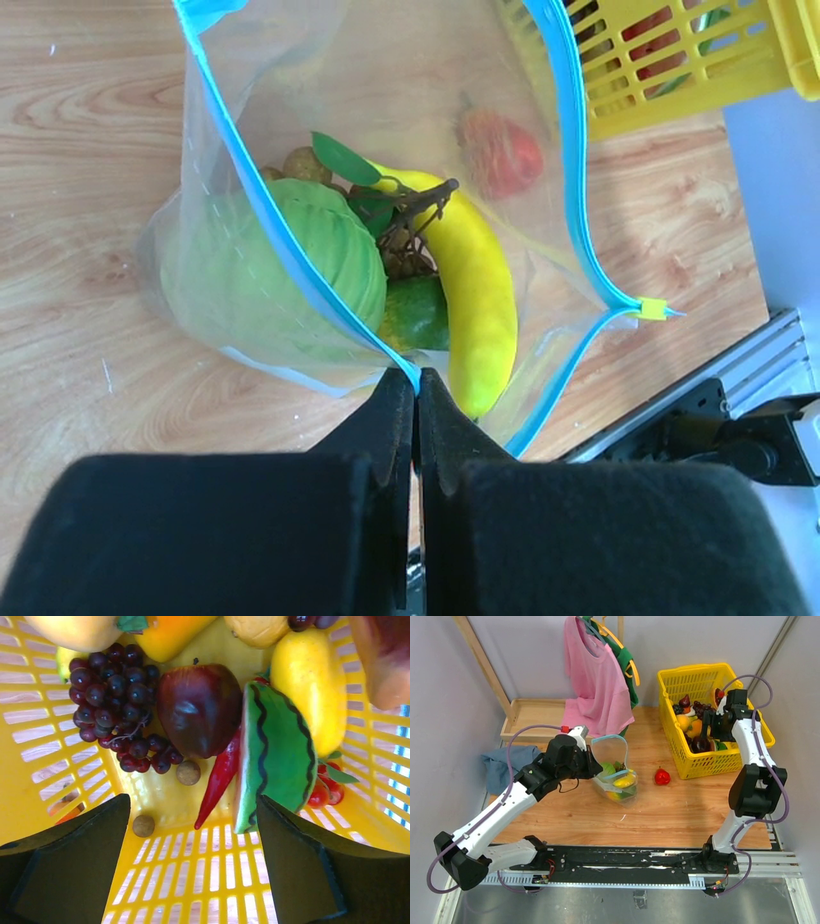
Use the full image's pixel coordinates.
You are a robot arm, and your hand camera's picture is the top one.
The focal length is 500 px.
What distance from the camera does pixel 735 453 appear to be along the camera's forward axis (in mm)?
445

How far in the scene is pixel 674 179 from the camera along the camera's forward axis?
0.57 meters

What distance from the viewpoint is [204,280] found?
0.20m

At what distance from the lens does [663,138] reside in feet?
1.86

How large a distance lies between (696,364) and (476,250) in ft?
1.49

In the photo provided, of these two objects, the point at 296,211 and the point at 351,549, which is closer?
the point at 351,549

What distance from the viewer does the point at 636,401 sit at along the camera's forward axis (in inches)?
20.95

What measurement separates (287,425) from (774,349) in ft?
2.13

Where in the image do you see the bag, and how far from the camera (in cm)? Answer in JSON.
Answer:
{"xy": [295, 77], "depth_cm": 35.3}

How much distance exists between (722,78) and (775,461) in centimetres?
31.8

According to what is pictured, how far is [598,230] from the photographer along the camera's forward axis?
513 mm

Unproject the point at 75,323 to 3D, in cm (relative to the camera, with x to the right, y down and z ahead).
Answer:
(-20.8, 0.6, 30.0)

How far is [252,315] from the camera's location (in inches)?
7.69

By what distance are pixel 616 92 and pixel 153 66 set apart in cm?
33.7

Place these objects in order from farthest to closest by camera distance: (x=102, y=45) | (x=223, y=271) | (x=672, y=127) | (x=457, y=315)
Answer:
(x=672, y=127), (x=102, y=45), (x=457, y=315), (x=223, y=271)

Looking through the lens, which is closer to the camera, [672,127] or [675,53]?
[675,53]

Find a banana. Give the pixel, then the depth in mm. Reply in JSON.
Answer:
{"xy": [476, 289], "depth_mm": 240}

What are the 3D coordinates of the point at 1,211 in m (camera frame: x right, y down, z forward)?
(-0.240, -0.058, 0.285)

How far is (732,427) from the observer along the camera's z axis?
0.46 meters
